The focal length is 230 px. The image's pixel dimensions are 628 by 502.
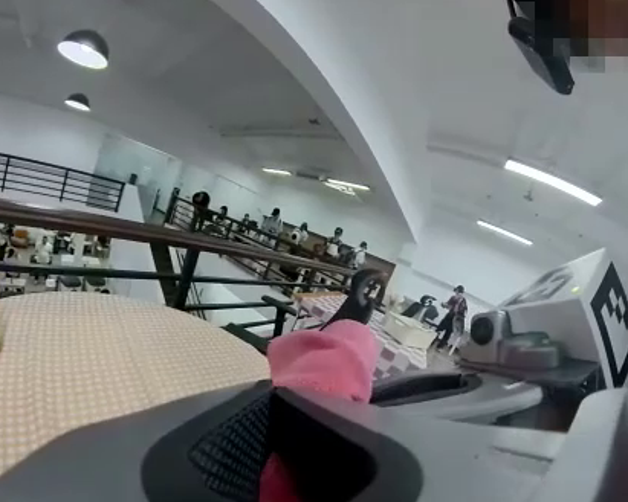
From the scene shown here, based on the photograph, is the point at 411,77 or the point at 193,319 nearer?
the point at 193,319

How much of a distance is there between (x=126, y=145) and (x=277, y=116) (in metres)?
4.203

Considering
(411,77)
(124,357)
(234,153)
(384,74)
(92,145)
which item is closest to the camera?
(124,357)

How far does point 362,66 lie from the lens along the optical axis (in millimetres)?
1773

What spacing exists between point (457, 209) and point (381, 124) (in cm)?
484.9

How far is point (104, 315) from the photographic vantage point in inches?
20.07

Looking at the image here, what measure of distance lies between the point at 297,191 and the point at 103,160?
5600mm

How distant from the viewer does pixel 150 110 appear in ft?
14.575

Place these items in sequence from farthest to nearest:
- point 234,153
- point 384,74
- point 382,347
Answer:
point 234,153
point 384,74
point 382,347

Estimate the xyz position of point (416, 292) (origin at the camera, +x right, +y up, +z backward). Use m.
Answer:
(2.784, -1.072, -6.072)

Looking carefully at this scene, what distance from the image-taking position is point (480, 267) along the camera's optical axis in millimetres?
5598

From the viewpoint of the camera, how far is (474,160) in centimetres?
379.5

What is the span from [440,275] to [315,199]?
13.521 feet

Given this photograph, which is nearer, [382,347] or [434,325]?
[382,347]

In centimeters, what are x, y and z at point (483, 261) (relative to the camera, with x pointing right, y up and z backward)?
(450.2, -20.5, -560.2)

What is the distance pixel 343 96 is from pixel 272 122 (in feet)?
13.850

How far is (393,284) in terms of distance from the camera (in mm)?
6296

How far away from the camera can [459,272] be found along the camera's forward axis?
5785 mm

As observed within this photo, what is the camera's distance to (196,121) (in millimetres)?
5554

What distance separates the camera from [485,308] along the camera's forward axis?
5308 mm

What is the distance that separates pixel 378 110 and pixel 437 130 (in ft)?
7.057

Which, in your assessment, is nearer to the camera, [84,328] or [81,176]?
[84,328]

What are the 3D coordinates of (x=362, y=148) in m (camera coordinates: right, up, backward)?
(0.502, 1.019, -2.249)
